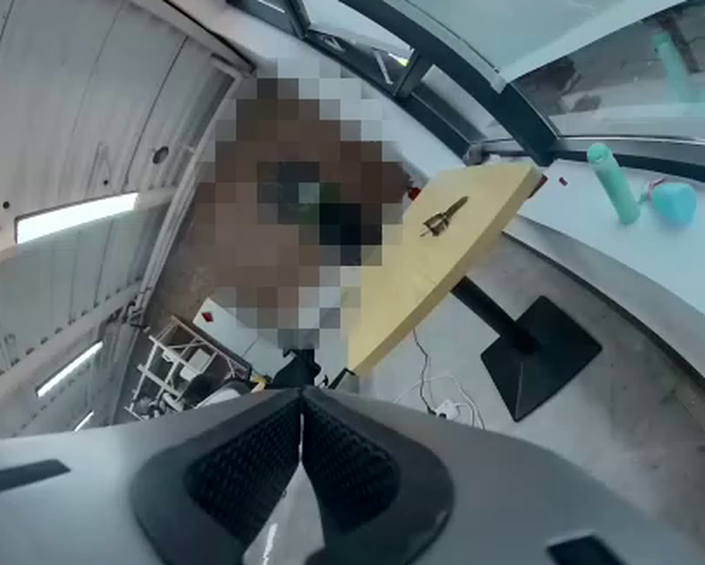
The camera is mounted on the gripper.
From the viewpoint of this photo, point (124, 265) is 2.98 m away.
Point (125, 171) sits 1.95 m from the camera.
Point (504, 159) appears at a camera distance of 1.34 m.
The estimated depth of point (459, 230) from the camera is 0.62 m.
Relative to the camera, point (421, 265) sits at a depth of 0.68 m.
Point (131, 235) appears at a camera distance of 2.73 m.
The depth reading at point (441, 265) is 0.60 m.
